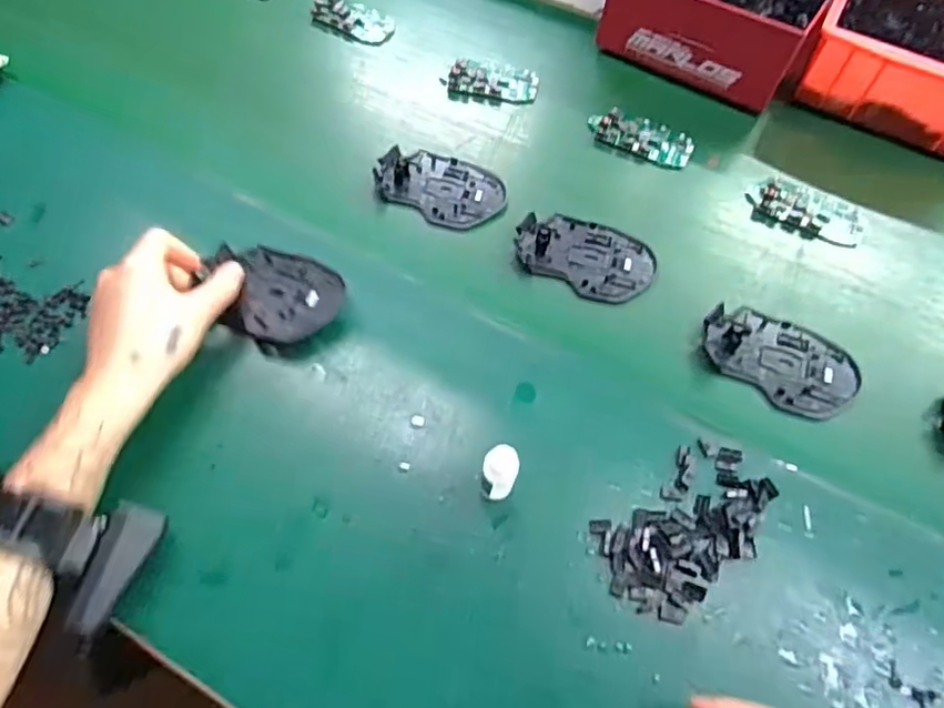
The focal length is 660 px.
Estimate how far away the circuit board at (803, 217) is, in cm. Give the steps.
Opposite edges: (745, 192), (863, 233)
Real size: about 11.1 cm
Size in pixels = sqrt((863 - 745)^2 + (233 - 192)^2) = 125 px
Depth = focal length * real size / size in pixels = 660 * 11.1 / 125 = 58.6 cm
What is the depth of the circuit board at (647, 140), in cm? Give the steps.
Opposite edges: (588, 119), (691, 158)
Real size: about 10.5 cm
Size in pixels = sqrt((691 - 588)^2 + (158 - 119)^2) = 110 px
Depth = focal length * real size / size in pixels = 660 * 10.5 / 110 = 63.0 cm
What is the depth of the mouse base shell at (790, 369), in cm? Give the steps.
Opposite edges: (702, 324), (854, 399)
Real size: about 12.9 cm
Size in pixels = sqrt((854 - 702)^2 + (399 - 324)^2) = 169 px
Depth = focal length * real size / size in pixels = 660 * 12.9 / 169 = 50.4 cm
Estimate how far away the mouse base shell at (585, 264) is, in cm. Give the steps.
Opposite edges: (513, 237), (655, 277)
Real size: about 12.4 cm
Size in pixels = sqrt((655 - 513)^2 + (277 - 237)^2) = 148 px
Depth = focal length * real size / size in pixels = 660 * 12.4 / 148 = 55.3 cm
